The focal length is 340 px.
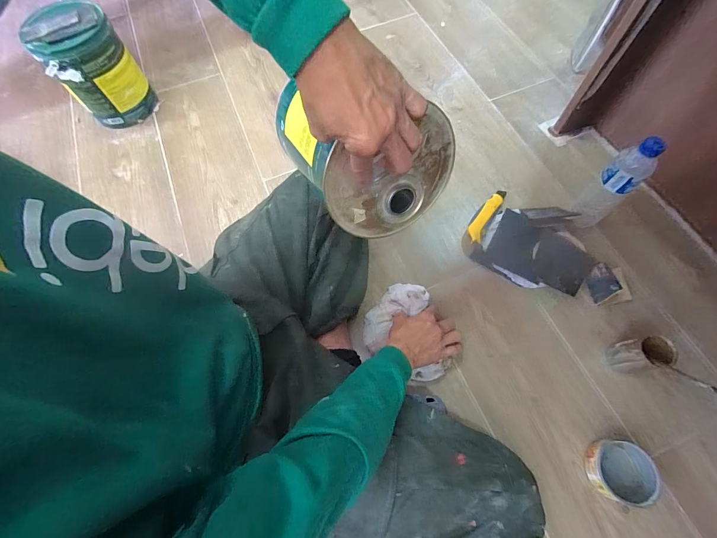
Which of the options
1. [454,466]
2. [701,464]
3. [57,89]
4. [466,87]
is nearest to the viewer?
[454,466]

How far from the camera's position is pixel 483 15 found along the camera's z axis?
1004 mm

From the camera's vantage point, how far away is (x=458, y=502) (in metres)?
0.405

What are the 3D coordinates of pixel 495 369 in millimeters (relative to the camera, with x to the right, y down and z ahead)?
(249, 183, 613)

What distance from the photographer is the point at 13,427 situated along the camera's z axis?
16.6 cm

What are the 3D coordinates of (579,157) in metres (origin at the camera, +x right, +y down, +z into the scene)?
(0.517, -0.260, 0.787)

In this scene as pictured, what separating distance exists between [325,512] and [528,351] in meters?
0.496

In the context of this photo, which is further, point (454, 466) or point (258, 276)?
point (258, 276)

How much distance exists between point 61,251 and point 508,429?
2.077 feet

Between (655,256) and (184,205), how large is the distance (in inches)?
39.90

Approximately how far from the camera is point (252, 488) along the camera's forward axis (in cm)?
26.3

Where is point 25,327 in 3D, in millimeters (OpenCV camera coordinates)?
(-195, 34, 197)

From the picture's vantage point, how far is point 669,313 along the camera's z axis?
617 millimetres

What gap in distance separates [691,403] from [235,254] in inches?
31.45

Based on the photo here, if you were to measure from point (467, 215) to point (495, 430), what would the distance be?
42.0 cm

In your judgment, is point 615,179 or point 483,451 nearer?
point 483,451

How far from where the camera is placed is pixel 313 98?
25.9 cm

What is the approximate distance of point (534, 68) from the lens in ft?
2.993

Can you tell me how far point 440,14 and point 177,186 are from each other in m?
0.907

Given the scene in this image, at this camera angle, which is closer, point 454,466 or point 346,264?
point 454,466

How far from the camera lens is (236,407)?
362 millimetres

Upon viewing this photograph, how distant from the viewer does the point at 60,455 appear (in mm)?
180

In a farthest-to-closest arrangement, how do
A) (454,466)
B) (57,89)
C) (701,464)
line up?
(57,89), (701,464), (454,466)
